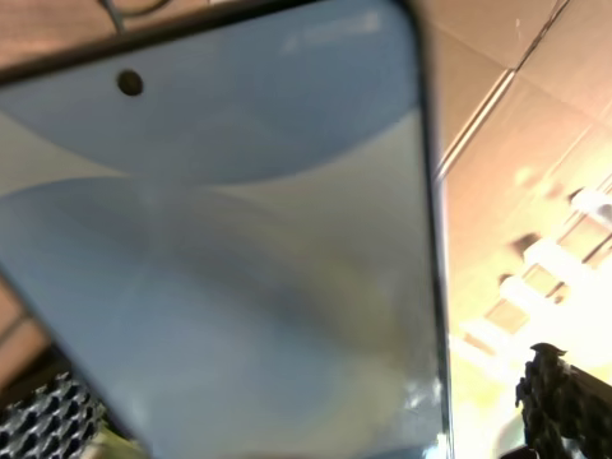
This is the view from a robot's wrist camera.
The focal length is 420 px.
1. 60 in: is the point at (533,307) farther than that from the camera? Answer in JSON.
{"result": false}
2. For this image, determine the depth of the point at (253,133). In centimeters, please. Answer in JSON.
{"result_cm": 6.5}
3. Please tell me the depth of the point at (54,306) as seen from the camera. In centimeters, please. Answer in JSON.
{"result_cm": 7.8}
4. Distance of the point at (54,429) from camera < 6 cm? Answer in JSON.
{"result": false}
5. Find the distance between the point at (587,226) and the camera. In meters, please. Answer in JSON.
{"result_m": 0.936}
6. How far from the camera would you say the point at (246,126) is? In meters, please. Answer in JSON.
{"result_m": 0.064}
